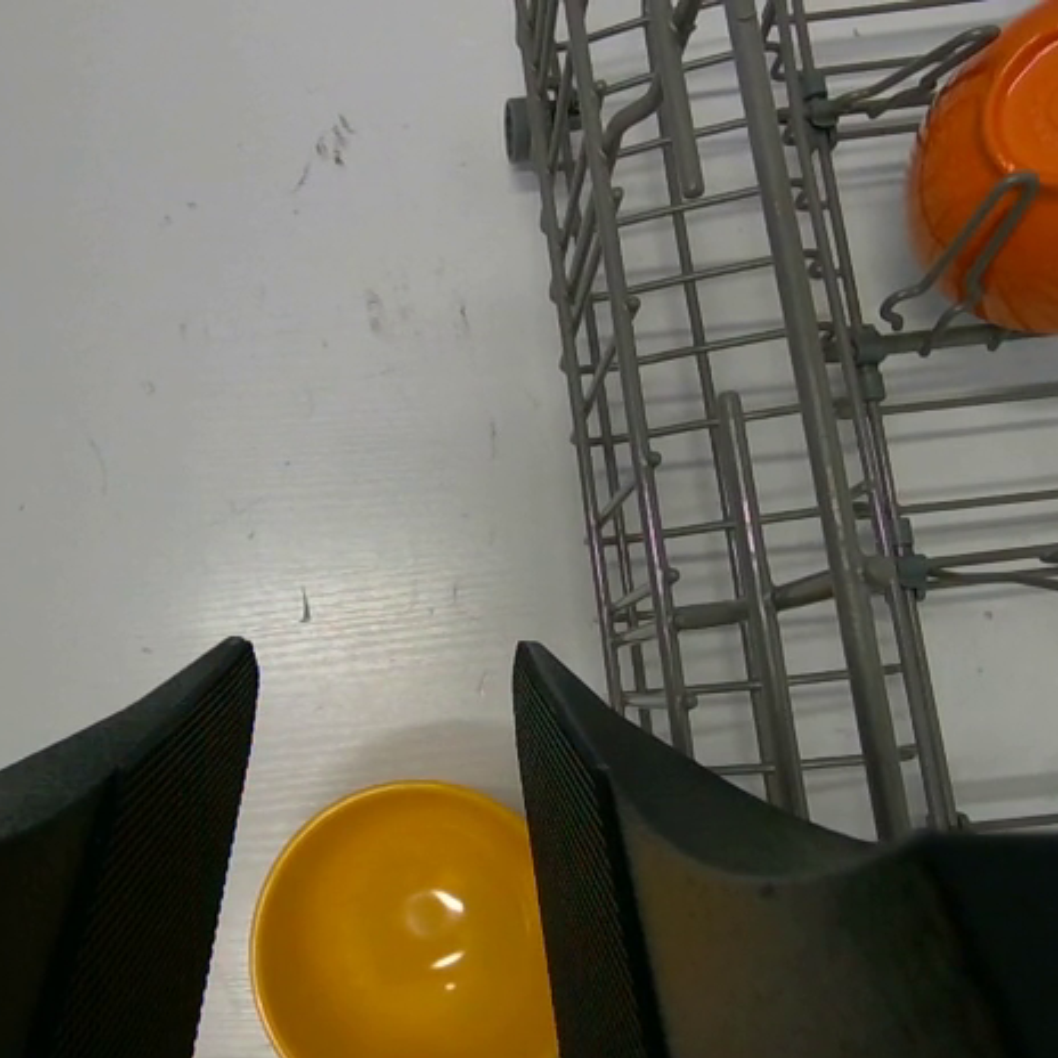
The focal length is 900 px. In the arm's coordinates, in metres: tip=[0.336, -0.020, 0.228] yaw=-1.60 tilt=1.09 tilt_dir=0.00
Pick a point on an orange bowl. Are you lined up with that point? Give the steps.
Orange bowl: pixel (1050, 103)
Going straight down, the gripper lands at: (428, 705)
Gap right in the picture ≈ 0.192 m
Gap up in the picture ≈ 0.179 m
Picture right, in the arm's axes = (cos(yaw), sin(yaw)) = (cos(-1.60), sin(-1.60)) = (-0.029, -1.000)
Picture up, in the arm's axes = (-sin(yaw), cos(yaw)) = (1.000, -0.029)
Move = gap right * picture right + gap up * picture up = 0.192 * (-0.029, -1.000) + 0.179 * (1.000, -0.029) = (0.173, -0.197) m
Target = tip + move = (0.336, -0.020) + (0.173, -0.197) = (0.509, -0.217) m
Length of the move = sqrt(0.173^2 + (-0.197)^2) = 0.262 m
Lined up (within 0.02 m)? 0.262 >= 0.02, so no
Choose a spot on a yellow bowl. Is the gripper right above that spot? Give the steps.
Yellow bowl: pixel (397, 924)
Going straight down, the gripper lands at: (428, 705)
Gap right in the picture ≈ -0.010 m
Gap up in the picture ≈ -0.081 m
Picture right, in the arm's axes = (cos(yaw), sin(yaw)) = (cos(-1.60), sin(-1.60)) = (-0.029, -1.000)
Picture up, in the arm's axes = (-sin(yaw), cos(yaw)) = (1.000, -0.029)
Move = gap right * picture right + gap up * picture up = -0.010 * (-0.029, -1.000) + (-0.081) * (1.000, -0.029) = (-0.081, 0.012) m
Target = tip + move = (0.336, -0.020) + (-0.081, 0.012) = (0.255, -0.008) m
Length of the move = sqrt((-0.081)^2 + 0.012^2) = 0.082 m
Lined up (within 0.02 m)? 0.082 >= 0.02, so no
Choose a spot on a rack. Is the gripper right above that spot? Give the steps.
Rack: pixel (755, 370)
Going straight down, the gripper lands at: (428, 705)
Gap right in the picture ≈ 0.134 m
Gap up in the picture ≈ 0.137 m
Picture right, in the arm's axes = (cos(yaw), sin(yaw)) = (cos(-1.60), sin(-1.60)) = (-0.029, -1.000)
Picture up, in the arm's axes = (-sin(yaw), cos(yaw)) = (1.000, -0.029)
Move = gap right * picture right + gap up * picture up = 0.134 * (-0.029, -1.000) + 0.137 * (1.000, -0.029) = (0.133, -0.138) m
Target = tip + move = (0.336, -0.020) + (0.133, -0.138) = (0.469, -0.158) m
Length of the move = sqrt(0.133^2 + (-0.138)^2) = 0.192 m
Lined up (within 0.02 m)? 0.192 >= 0.02, so no
